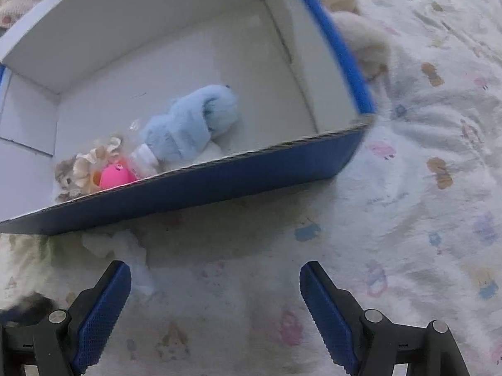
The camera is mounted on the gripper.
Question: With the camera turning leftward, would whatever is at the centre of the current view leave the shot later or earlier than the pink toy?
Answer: earlier

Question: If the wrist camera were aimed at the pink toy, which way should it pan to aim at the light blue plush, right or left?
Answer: right

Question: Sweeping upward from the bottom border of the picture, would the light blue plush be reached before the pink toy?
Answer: no

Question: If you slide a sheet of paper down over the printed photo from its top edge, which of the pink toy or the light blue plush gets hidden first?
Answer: the light blue plush

